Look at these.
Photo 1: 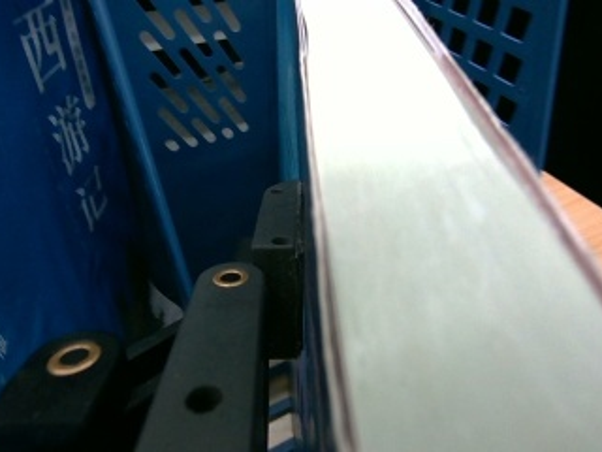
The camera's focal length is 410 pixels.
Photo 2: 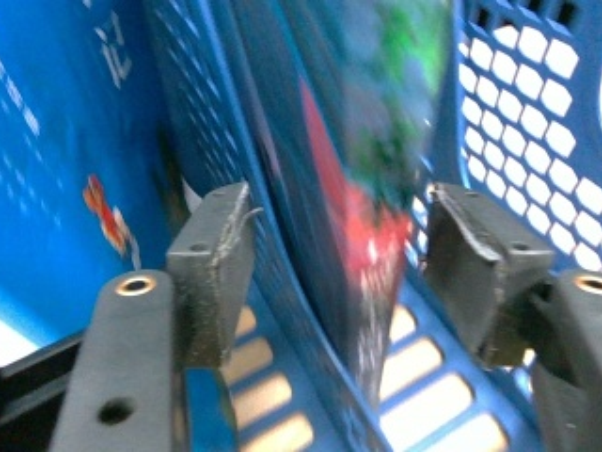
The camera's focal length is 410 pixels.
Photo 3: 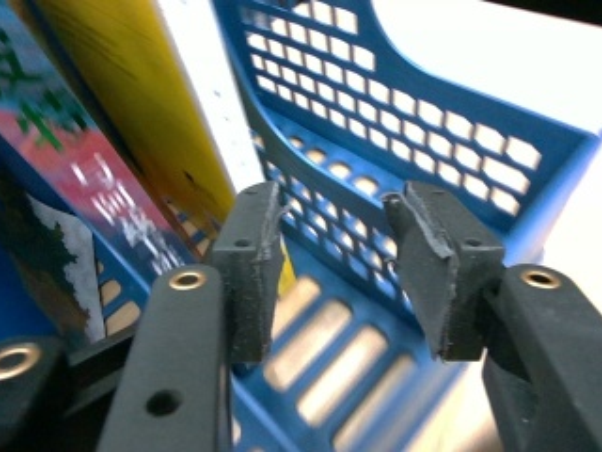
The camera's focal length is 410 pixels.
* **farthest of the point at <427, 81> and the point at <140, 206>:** point at <427, 81>
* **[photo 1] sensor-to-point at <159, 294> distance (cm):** 28.4
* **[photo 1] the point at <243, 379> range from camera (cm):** 5.5
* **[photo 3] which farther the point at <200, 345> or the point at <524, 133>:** point at <524, 133>
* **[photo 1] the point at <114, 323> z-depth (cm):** 20.1
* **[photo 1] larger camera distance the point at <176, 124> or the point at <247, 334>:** point at <176, 124>
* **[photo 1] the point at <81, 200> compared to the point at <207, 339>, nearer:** point at <207, 339>
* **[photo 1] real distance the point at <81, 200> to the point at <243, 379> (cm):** 14.8
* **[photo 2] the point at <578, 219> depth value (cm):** 22.0
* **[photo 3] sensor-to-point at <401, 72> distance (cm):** 21.5
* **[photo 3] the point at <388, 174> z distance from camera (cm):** 28.1
